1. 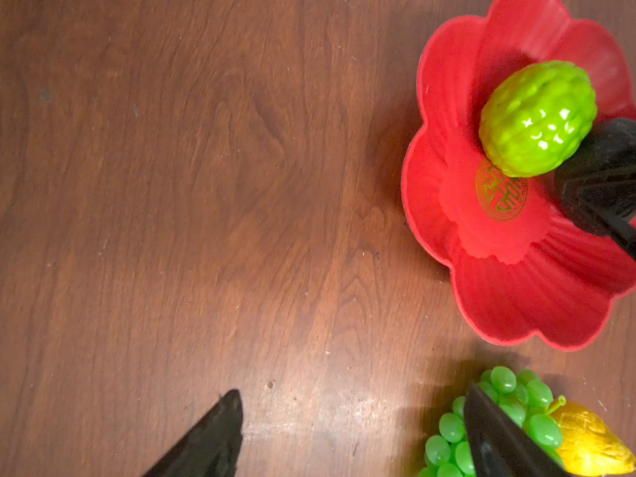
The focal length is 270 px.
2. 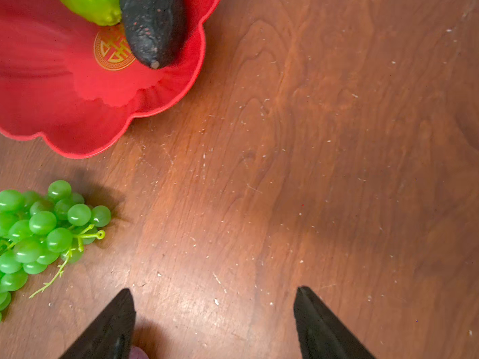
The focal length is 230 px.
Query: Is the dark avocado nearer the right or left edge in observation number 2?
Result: left
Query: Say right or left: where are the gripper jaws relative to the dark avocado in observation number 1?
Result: left
